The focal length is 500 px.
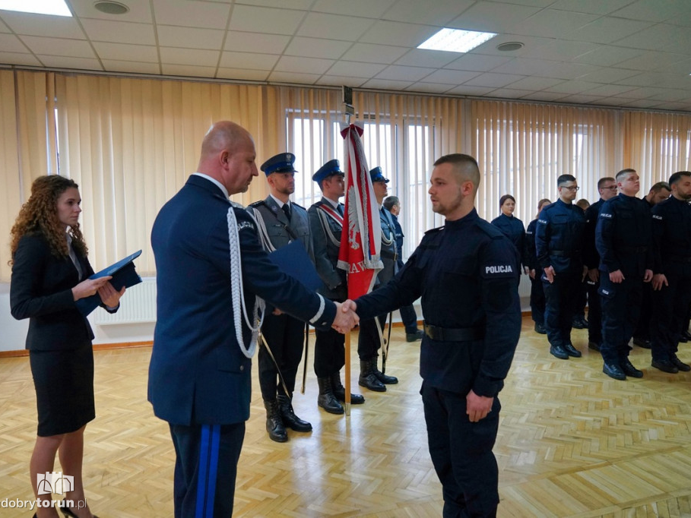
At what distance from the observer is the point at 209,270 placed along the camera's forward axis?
1521 millimetres

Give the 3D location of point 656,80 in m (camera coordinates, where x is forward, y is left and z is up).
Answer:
(6.12, -3.85, 2.21)

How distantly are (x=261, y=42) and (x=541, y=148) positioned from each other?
4.41 m

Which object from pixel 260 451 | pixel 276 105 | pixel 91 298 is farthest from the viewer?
pixel 276 105

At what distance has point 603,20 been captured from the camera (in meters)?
4.22

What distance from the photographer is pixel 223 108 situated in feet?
19.1

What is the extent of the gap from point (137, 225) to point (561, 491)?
194 inches

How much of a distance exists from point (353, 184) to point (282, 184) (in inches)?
18.8

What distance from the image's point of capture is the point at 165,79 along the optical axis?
5.63m

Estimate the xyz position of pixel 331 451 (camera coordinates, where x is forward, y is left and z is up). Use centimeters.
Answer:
(292, 8, -112)

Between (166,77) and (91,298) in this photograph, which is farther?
(166,77)

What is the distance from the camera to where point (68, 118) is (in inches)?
213

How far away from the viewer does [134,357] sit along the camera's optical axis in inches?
208

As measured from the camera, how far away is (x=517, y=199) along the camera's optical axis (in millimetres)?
7029

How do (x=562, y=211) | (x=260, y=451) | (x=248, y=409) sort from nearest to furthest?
(x=248, y=409), (x=260, y=451), (x=562, y=211)

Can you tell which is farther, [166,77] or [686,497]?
[166,77]

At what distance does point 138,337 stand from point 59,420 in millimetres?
3866

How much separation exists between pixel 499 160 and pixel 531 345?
279cm

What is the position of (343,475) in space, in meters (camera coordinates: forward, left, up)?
(2.62, 0.01, -1.14)

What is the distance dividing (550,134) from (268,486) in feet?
21.2

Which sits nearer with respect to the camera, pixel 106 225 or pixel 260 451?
pixel 260 451

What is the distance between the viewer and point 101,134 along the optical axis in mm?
5490

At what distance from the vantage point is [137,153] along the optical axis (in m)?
5.60
